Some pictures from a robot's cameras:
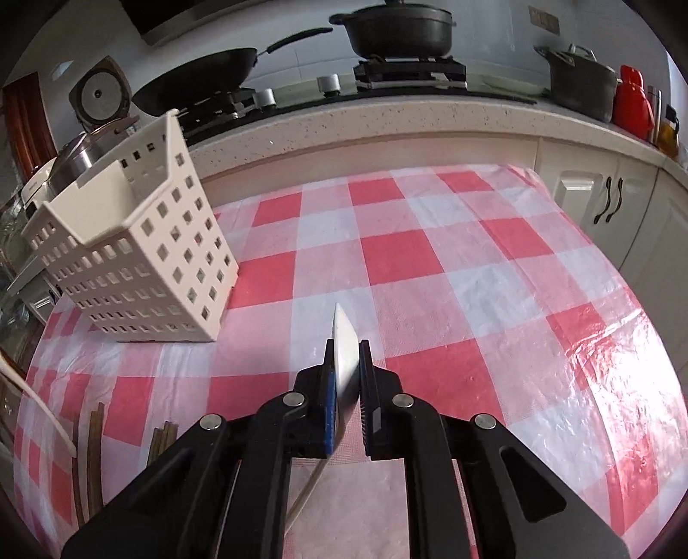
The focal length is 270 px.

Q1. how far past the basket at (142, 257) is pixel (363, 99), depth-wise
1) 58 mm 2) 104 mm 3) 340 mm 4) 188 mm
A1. 4) 188 mm

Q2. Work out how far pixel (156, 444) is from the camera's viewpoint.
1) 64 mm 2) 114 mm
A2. 2) 114 mm

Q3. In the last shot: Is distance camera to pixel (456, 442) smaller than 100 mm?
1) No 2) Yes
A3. 2) Yes

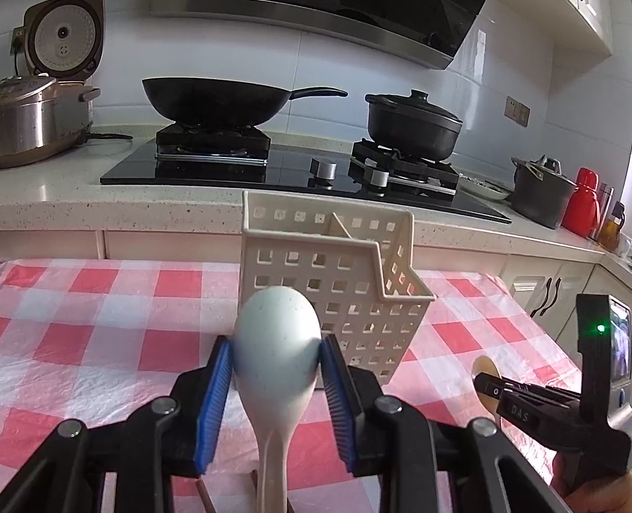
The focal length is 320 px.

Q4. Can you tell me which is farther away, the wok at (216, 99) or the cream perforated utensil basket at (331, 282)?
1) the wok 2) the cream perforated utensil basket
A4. 1) the wok

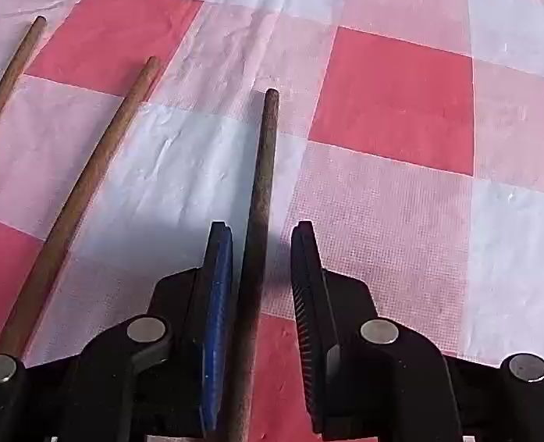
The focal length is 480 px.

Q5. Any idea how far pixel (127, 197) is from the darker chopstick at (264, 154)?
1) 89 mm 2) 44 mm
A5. 2) 44 mm

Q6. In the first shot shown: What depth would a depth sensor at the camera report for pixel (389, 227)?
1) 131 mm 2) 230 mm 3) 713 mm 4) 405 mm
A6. 2) 230 mm

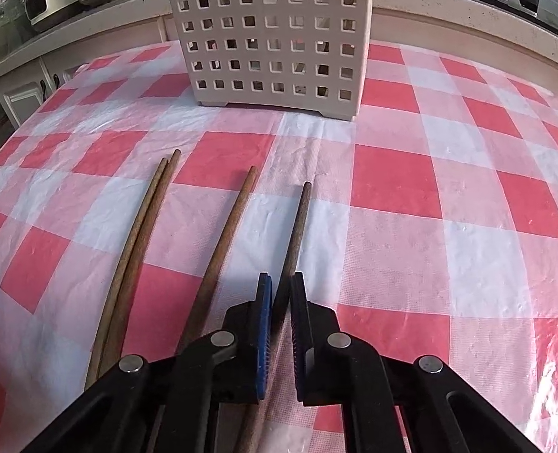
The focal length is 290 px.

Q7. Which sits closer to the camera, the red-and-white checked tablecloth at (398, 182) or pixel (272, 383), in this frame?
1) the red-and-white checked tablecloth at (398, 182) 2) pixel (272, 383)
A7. 2) pixel (272, 383)

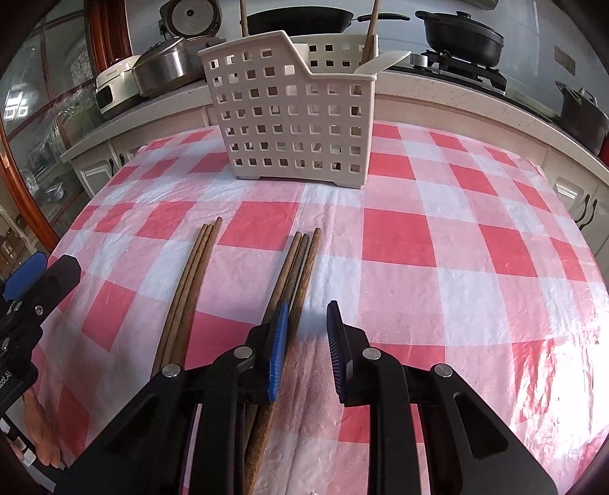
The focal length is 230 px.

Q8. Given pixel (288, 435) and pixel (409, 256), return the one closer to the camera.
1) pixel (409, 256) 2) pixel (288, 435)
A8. 2) pixel (288, 435)

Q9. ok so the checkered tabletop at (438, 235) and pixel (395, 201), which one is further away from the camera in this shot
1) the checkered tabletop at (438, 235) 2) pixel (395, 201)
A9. 2) pixel (395, 201)

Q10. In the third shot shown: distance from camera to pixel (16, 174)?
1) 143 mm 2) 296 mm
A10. 1) 143 mm

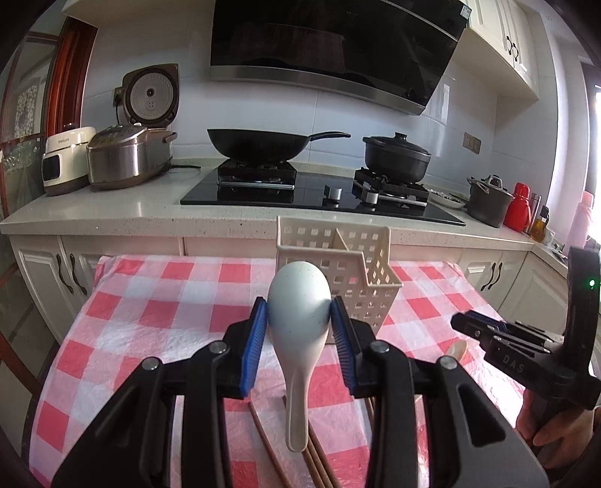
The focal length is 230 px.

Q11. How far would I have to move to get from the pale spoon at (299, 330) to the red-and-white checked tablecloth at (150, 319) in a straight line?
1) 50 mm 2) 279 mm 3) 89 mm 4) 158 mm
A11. 2) 279 mm

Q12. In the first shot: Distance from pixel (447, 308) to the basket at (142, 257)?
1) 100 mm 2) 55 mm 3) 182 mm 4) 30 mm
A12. 3) 182 mm

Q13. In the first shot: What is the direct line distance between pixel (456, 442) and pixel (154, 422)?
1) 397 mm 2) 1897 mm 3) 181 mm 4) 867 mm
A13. 3) 181 mm

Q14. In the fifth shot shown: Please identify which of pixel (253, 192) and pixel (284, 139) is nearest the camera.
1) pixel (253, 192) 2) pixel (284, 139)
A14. 2) pixel (284, 139)

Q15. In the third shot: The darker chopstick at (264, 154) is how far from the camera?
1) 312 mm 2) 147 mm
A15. 2) 147 mm

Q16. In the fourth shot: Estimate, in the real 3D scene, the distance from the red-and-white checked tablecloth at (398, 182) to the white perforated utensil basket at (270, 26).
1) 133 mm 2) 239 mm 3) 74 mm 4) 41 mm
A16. 1) 133 mm

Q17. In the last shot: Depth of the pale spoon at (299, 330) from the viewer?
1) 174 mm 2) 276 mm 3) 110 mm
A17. 3) 110 mm

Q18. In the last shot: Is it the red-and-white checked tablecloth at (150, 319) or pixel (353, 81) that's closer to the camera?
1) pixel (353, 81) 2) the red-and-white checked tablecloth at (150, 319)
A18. 2) the red-and-white checked tablecloth at (150, 319)

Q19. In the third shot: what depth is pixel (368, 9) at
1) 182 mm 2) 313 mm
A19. 1) 182 mm

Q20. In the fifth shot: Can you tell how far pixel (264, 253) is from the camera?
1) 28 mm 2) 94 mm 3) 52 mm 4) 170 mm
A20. 4) 170 mm

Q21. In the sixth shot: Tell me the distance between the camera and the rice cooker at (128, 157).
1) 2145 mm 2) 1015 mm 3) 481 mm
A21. 3) 481 mm

